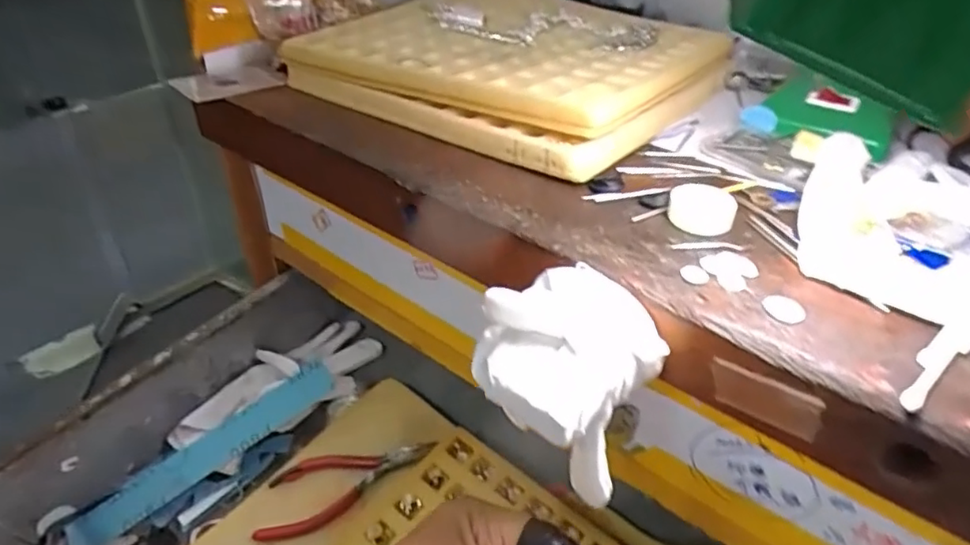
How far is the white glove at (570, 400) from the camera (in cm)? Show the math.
Endpoints: (488, 290), (603, 507)
Physical size: about 11.0 cm
Size in pixels = sqrt((603 - 488)^2 + (507 - 290)^2) = 246 px
Focal length: about 610 px
Distance = focal length * physical size / size in pixels = 610 * 11.0 / 246 = 27.3 cm
